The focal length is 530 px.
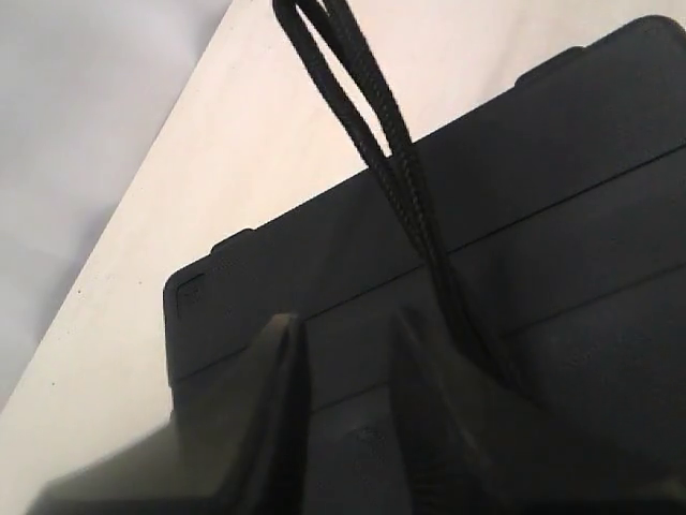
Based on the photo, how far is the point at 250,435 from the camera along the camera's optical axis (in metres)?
0.069

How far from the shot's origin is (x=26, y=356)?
43.2cm

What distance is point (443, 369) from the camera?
0.286ft

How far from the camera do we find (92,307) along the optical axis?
0.428 metres

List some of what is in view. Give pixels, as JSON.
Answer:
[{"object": "ribbed case", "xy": [558, 215]}, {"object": "black cord", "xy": [370, 129]}]

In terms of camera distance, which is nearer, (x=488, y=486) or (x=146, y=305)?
(x=488, y=486)

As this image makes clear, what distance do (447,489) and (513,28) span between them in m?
0.303

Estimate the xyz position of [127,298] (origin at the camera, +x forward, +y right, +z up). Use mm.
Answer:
(411, -166, -51)

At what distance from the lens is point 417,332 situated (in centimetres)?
10.2

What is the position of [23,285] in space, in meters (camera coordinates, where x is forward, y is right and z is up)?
(0.418, -0.249, -0.041)

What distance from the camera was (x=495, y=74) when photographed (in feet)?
1.005

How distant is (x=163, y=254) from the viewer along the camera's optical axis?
15.98 inches

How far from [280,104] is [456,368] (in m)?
0.341

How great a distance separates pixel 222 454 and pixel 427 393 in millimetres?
34

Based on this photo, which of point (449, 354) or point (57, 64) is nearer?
point (449, 354)

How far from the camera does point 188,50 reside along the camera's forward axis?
485mm

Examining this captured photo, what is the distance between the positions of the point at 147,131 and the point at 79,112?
0.192 feet
